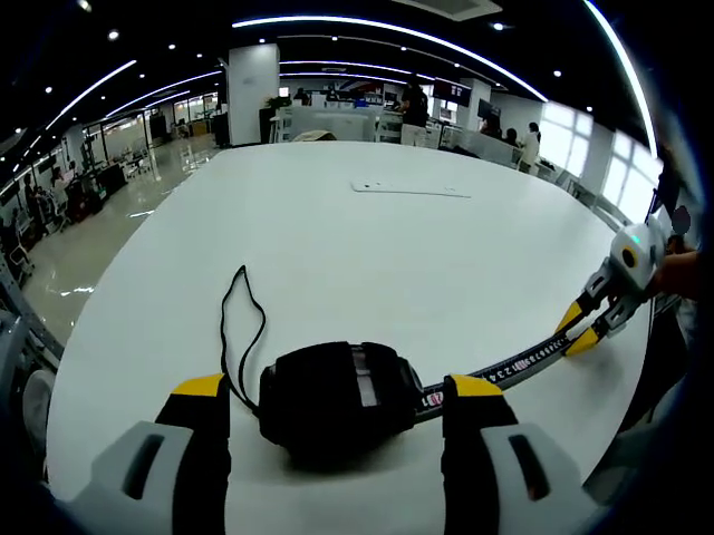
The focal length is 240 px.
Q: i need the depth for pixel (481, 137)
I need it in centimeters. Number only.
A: 138.9
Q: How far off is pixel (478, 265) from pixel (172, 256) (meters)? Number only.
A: 0.434
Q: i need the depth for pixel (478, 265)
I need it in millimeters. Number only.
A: 294
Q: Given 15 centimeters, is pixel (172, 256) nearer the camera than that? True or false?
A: False.
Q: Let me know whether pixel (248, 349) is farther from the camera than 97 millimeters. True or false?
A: True.
